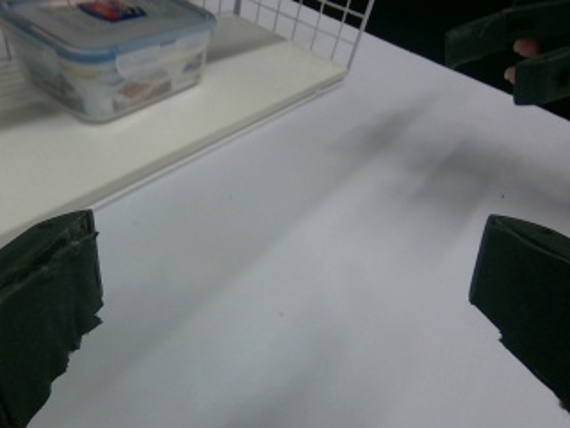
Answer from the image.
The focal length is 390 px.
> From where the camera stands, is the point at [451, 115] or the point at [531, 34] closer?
point at [531, 34]
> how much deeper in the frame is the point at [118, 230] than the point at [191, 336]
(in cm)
3.1
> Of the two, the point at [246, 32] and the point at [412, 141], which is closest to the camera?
point at [412, 141]
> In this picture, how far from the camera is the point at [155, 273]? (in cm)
19.0
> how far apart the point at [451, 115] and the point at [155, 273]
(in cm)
34.3
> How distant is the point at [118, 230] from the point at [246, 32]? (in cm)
29.4
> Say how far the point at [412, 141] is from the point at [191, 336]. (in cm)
26.2
